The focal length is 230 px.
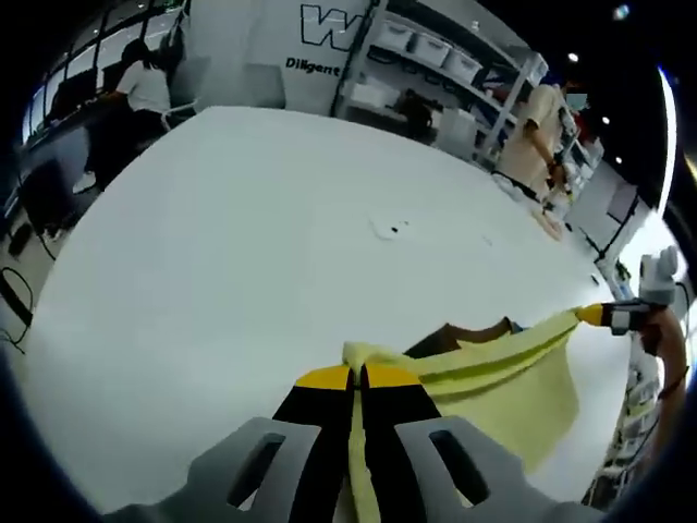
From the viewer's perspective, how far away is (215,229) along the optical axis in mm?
220

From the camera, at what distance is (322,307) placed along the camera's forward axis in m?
0.201

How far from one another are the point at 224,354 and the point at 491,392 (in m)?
0.242

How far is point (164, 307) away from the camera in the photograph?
0.145 meters

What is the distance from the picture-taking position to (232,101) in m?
1.099

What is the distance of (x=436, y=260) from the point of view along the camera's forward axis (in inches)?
11.81

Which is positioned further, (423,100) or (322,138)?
(423,100)

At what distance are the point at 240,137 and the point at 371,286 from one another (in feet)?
1.377

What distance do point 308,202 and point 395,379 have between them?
0.261 metres

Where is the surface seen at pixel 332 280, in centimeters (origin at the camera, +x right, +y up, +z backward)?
(-2.1, -1.9, -22.5)

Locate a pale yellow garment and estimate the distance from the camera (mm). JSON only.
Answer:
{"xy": [512, 376], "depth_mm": 188}

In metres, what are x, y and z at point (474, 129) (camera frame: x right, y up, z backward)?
(1.104, 1.210, -1.655)

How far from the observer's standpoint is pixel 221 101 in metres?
1.068

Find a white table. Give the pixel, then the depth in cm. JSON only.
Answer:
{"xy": [251, 240], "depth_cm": 22.7}

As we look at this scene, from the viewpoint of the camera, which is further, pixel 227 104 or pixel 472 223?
pixel 227 104

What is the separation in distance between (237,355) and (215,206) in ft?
0.618

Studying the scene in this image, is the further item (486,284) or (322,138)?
(322,138)

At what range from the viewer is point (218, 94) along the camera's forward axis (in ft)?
3.347

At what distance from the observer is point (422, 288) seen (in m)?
0.256
